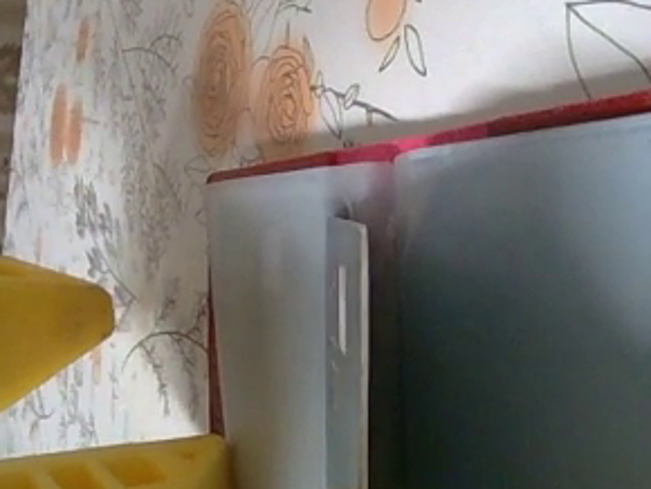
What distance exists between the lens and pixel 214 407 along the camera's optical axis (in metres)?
0.189

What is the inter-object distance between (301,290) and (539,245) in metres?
0.057

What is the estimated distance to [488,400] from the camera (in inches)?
4.19

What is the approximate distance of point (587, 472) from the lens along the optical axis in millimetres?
90

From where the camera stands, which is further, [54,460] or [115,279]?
[115,279]

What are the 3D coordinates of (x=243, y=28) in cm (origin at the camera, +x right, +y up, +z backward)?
(-1.9, 5.1, -20.4)

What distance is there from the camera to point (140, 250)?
274mm

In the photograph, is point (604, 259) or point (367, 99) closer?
point (604, 259)

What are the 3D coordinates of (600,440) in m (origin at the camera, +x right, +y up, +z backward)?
(0.028, -0.020, -0.088)

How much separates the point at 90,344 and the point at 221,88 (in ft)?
0.286

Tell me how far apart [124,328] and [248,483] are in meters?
0.130

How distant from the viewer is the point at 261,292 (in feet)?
0.516

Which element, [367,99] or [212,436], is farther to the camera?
[212,436]

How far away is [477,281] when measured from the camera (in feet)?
0.352

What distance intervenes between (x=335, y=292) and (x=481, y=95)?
3.5 centimetres

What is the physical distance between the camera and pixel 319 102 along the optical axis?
0.167 meters

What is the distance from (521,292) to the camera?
99 mm

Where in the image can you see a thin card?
[346,326]
